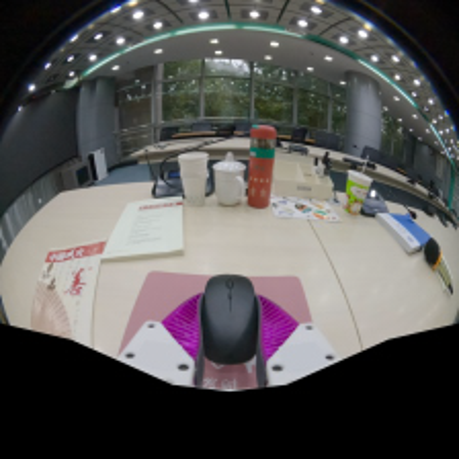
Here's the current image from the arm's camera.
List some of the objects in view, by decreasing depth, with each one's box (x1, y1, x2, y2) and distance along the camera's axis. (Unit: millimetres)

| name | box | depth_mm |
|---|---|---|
| beige box | [273, 156, 334, 201] | 574 |
| colorful sticker sheet | [270, 197, 340, 223] | 503 |
| white paper cup | [182, 170, 209, 207] | 473 |
| white lidded mug | [213, 152, 246, 205] | 442 |
| white paper cup | [344, 170, 373, 215] | 418 |
| red bottle | [248, 125, 277, 209] | 398 |
| white paper document | [102, 197, 184, 260] | 392 |
| pink mouse pad | [119, 273, 311, 391] | 252 |

